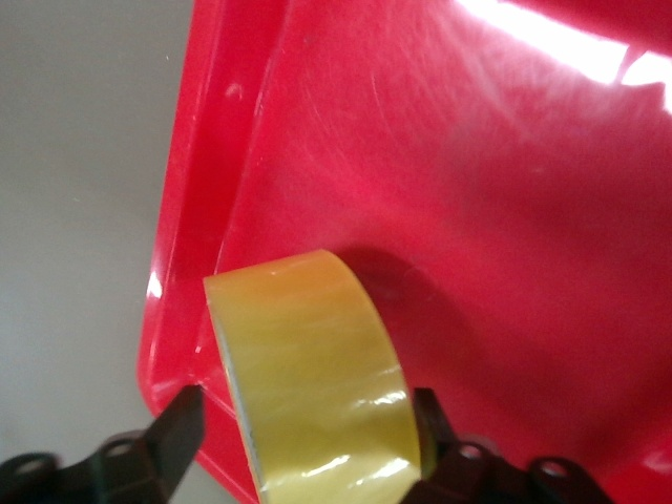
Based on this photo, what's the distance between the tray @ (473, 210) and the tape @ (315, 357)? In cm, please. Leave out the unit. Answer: 8.5
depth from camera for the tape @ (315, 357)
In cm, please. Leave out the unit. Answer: 13.7
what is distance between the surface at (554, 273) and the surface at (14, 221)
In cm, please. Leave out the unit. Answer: 42.6
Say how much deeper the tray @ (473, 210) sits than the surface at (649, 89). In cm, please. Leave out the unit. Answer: 3.8
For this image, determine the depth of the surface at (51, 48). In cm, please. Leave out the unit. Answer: 26.1
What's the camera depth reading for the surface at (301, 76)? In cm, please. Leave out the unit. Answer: 18.1
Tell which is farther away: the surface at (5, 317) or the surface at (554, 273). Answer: surface at (5, 317)
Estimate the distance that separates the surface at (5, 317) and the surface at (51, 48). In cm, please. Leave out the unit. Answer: 32.1
